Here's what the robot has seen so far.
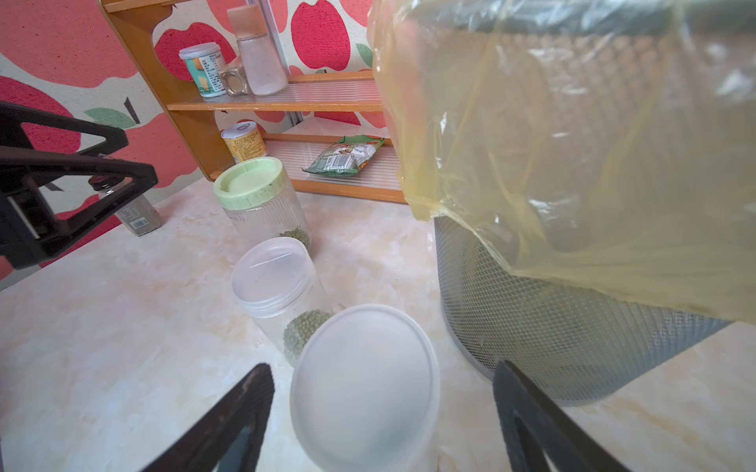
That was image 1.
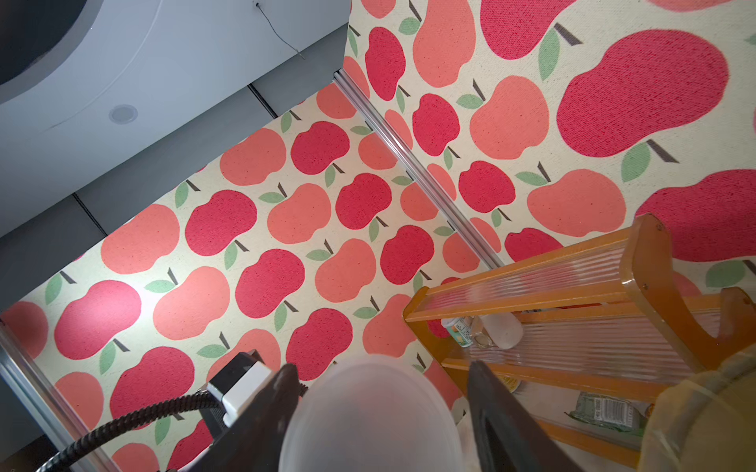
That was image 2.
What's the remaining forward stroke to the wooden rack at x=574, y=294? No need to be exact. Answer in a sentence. Only counting the approach direction, the wooden rack at x=574, y=294 is forward of the fingertip plane by 17 cm.
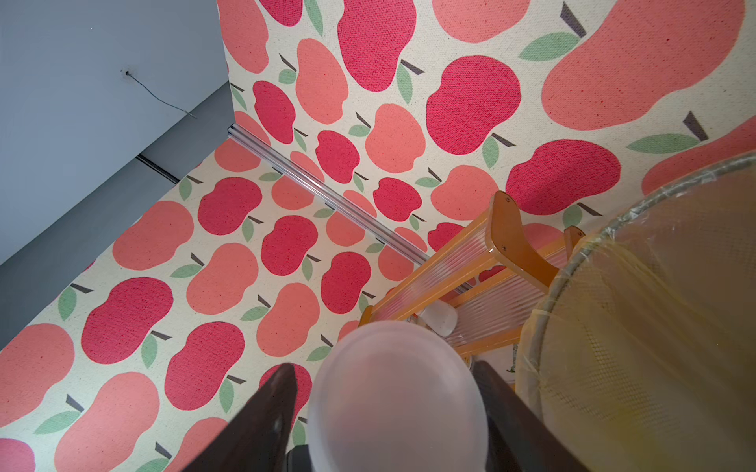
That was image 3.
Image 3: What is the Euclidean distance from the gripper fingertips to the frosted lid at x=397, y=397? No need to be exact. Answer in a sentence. Distance from the claw tips to the frosted lid at x=397, y=397 is estimated at 2 cm.
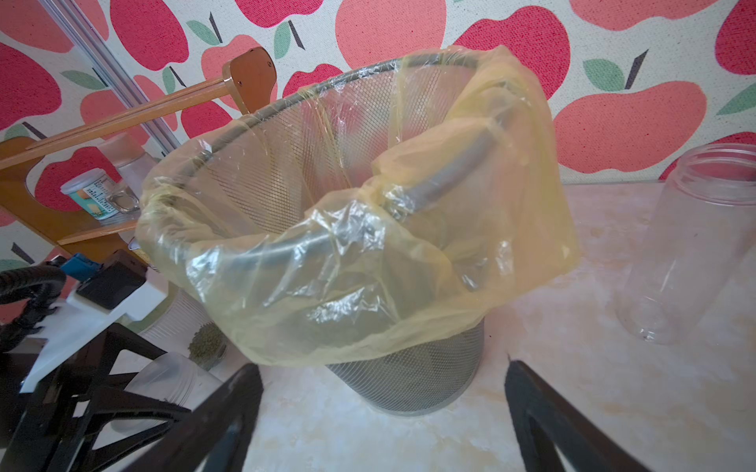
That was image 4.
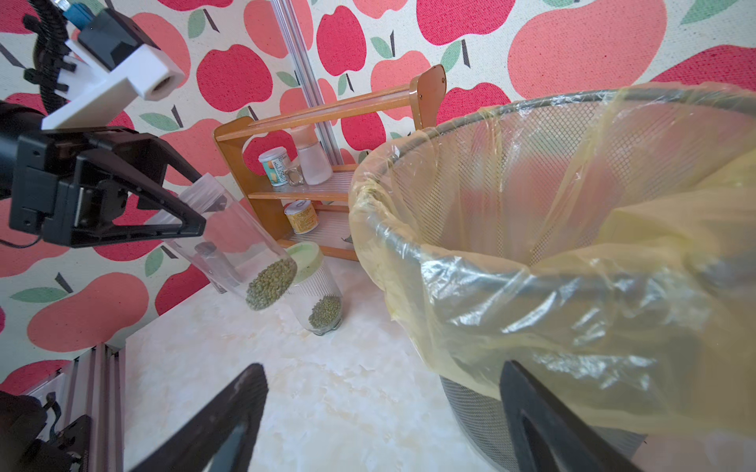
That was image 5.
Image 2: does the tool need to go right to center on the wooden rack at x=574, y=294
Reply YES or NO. YES
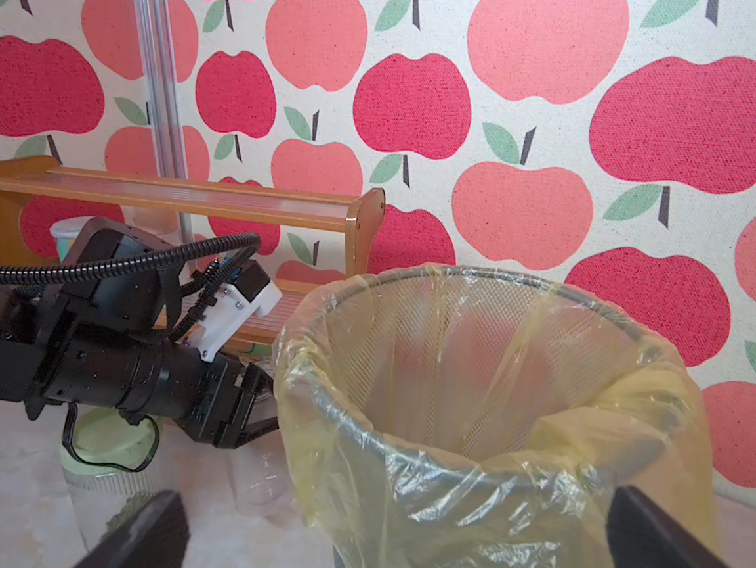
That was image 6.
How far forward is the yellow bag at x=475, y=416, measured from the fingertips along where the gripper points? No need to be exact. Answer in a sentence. The forward distance from the fingertips along the approach axis to the yellow bag at x=475, y=416 is 25 cm.
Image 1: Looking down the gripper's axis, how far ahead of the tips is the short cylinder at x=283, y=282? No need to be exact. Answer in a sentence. Looking down the gripper's axis, the fingertips are behind the short cylinder at x=283, y=282 by 9 cm.
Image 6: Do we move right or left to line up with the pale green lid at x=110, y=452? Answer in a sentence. Aligning the TCP with the pale green lid at x=110, y=452 requires a shift to the left.
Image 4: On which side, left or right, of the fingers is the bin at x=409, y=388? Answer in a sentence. Relative to my fingers, the bin at x=409, y=388 is on my right.
